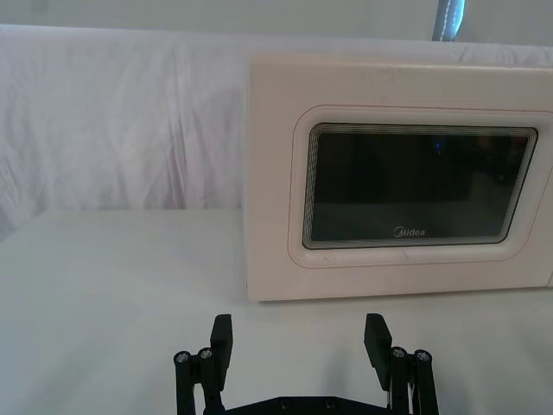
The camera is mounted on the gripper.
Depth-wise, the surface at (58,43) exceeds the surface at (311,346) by 25.1 centimetres.
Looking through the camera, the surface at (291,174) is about 29.9 centimetres away.
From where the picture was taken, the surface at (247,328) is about 33.8 centimetres away.
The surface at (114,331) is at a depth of 33.1 centimetres.
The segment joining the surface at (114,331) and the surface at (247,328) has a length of 12.9 centimetres.
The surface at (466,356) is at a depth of 31.0 centimetres.
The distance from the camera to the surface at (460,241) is 36.7 centimetres.
